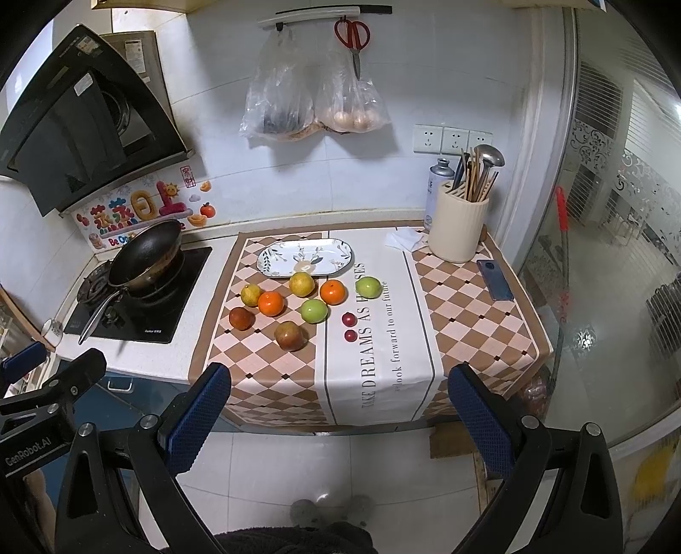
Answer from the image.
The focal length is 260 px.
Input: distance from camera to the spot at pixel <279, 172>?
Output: It's roughly 75.0 cm from the lens.
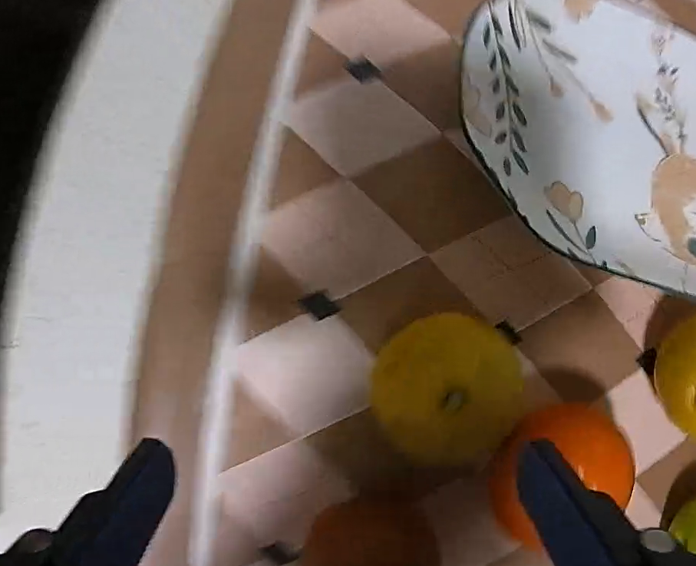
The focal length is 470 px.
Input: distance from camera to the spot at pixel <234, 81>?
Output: It's roughly 22.2 cm from the lens.
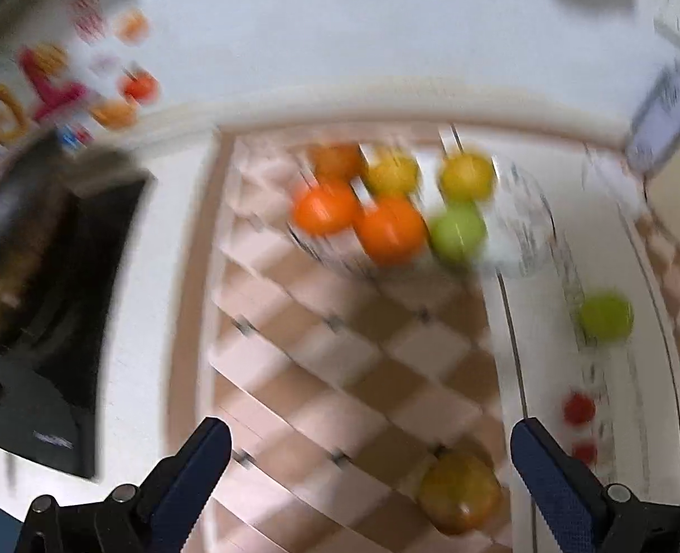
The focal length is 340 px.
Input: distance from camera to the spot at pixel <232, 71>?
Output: It's roughly 37.6 cm from the lens.
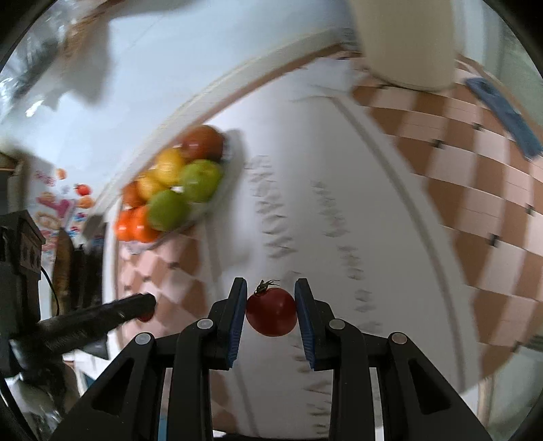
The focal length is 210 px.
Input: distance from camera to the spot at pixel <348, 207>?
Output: It's roughly 19.6 cm from the lens.
